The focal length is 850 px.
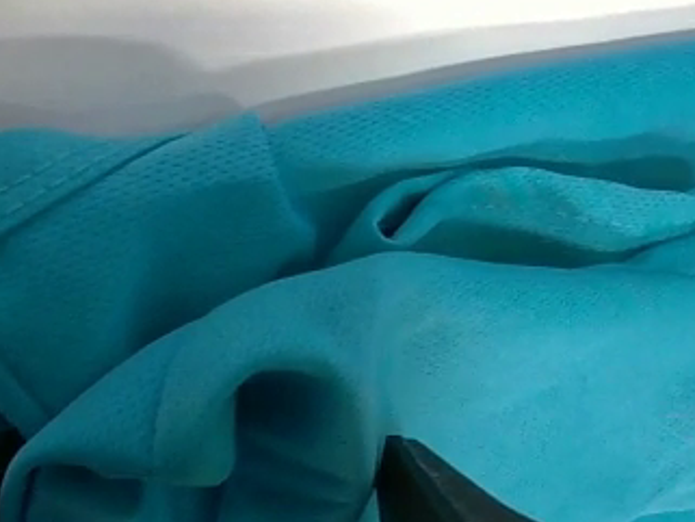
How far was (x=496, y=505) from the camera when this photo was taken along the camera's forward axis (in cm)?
10.8

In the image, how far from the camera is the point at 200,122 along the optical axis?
14.4 centimetres

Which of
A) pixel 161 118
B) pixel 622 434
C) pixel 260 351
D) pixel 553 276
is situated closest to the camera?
pixel 260 351

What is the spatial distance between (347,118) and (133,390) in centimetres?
6.3

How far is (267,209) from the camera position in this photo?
0.13 metres

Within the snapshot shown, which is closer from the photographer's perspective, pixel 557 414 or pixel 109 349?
pixel 109 349

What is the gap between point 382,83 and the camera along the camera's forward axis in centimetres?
16.4

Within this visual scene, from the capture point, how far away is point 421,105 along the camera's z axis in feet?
0.51

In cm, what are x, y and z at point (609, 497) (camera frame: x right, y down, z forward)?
(5.8, 5.2, 19.1)

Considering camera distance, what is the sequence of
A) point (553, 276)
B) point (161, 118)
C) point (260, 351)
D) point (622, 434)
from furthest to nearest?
point (622, 434)
point (553, 276)
point (161, 118)
point (260, 351)

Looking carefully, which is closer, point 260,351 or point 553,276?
point 260,351

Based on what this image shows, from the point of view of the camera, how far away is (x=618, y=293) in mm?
171

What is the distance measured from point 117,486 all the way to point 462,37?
0.11 metres

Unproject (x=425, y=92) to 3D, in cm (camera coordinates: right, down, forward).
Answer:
(1.3, -3.0, 16.0)

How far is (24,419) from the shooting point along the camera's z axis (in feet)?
0.37

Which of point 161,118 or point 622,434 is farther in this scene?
point 622,434

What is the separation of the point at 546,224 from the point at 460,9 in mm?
44

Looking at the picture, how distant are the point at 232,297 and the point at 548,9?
3.76 inches

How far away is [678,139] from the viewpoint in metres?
0.20

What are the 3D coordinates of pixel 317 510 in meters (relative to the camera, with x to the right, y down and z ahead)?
(-0.005, 0.040, 0.133)

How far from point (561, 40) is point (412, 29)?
0.04 meters

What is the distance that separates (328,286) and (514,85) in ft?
0.22

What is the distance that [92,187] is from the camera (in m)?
0.11
